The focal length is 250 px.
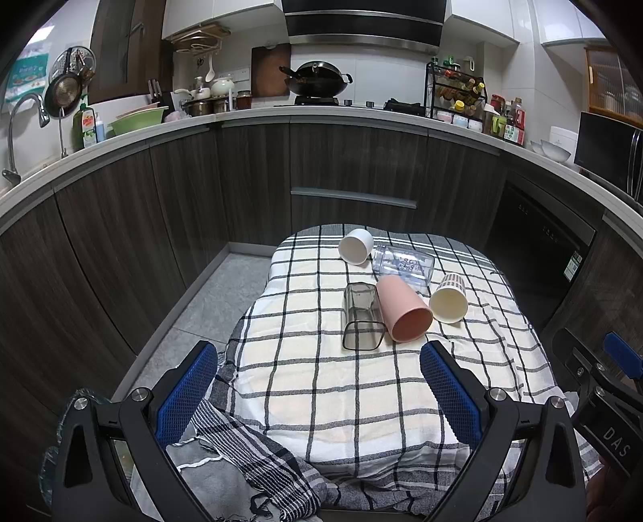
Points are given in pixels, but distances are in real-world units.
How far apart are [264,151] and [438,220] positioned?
2.909 ft

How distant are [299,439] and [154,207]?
892 mm

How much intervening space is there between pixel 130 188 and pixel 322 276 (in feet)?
2.310

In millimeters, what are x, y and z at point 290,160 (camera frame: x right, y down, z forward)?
(-132, -518, 1050)

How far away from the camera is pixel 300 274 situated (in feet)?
1.693

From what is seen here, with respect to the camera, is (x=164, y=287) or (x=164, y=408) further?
(x=164, y=287)

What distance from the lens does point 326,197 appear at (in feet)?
3.697

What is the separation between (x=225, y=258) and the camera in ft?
4.626

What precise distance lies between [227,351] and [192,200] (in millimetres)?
885

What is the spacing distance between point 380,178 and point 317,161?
29.0 cm

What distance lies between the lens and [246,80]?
49.24 inches

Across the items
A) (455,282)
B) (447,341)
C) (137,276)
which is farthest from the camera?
(137,276)

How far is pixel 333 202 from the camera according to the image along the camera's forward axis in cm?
113.4

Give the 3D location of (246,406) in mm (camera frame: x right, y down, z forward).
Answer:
(-96, 175, 283)

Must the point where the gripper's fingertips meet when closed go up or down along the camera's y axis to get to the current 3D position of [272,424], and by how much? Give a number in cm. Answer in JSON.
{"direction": "down", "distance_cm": 15.5}

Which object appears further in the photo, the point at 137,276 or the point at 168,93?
the point at 168,93

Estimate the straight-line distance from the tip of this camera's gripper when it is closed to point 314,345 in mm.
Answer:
254

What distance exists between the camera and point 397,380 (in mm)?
322

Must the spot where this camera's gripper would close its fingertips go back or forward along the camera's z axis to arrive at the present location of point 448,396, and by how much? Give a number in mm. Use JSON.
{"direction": "back", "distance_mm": 52}

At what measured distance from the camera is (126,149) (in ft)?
1.761

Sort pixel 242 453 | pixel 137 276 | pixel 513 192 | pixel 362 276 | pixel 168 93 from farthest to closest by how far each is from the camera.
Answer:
pixel 168 93 > pixel 513 192 > pixel 137 276 > pixel 362 276 > pixel 242 453

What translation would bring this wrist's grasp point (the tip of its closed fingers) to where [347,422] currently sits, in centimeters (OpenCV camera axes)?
(3.6, 15.4, 14.1)

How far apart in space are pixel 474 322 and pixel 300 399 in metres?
0.354

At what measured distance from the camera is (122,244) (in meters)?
0.625

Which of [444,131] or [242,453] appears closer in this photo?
[242,453]

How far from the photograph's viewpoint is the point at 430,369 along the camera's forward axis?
0.098 metres

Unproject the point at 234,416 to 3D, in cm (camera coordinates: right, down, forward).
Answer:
(-10.9, 18.6, 26.7)
